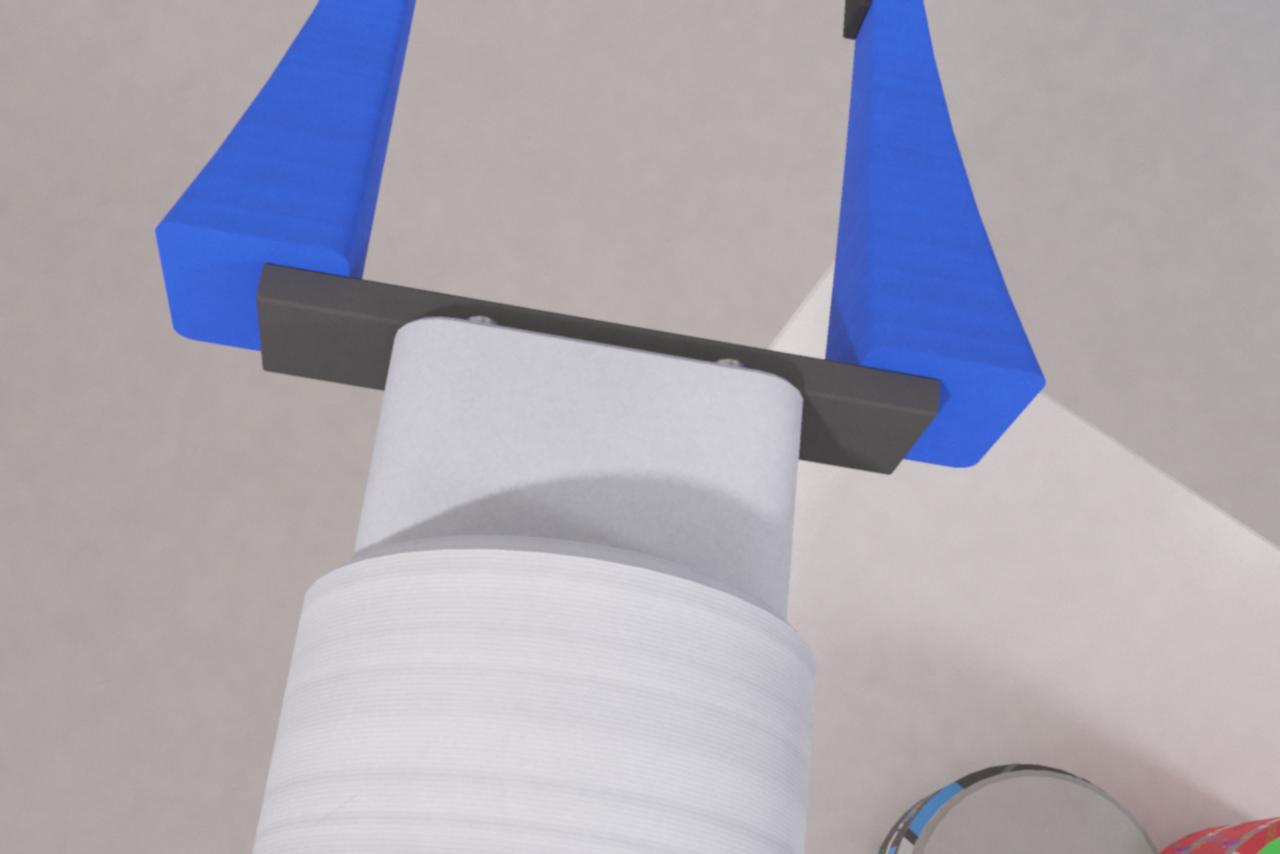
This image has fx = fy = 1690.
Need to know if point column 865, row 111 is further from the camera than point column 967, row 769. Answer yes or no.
No

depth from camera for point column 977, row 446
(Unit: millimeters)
Roughly 256 mm

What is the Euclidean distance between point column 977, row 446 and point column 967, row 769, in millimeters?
Roughly 368 mm

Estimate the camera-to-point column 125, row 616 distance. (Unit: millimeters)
Roughly 1508 mm

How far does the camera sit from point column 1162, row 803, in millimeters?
Roughly 592 mm

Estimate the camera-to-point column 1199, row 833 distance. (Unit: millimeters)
Roughly 567 mm

